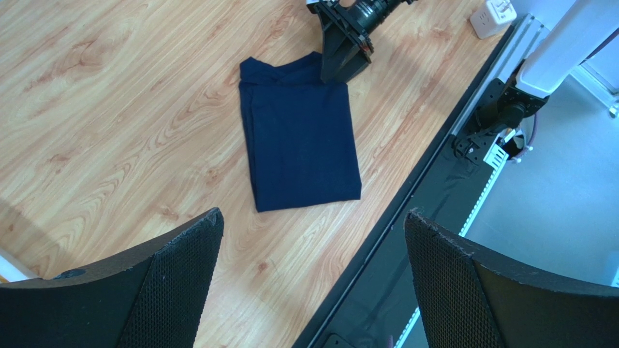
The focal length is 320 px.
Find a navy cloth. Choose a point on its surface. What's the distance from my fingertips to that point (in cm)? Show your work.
Where the fingertips would meet: at (312, 217), depth: about 14.9 cm
Navy cloth: at (295, 108), depth: about 56.2 cm
Forward = object depth - fingertip depth = 56.2 - 14.9 = 41.3 cm
Right of the fingertips: about -3.2 cm
Down from the fingertips: about -14.2 cm
Straight-line distance = sqrt(forward^2 + right^2 + down^2) = sqrt(41.3^2 + (-3.2)^2 + (-14.2)^2) = 43.8 cm
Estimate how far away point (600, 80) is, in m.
0.72
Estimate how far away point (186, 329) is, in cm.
10.8
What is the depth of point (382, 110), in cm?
60.5
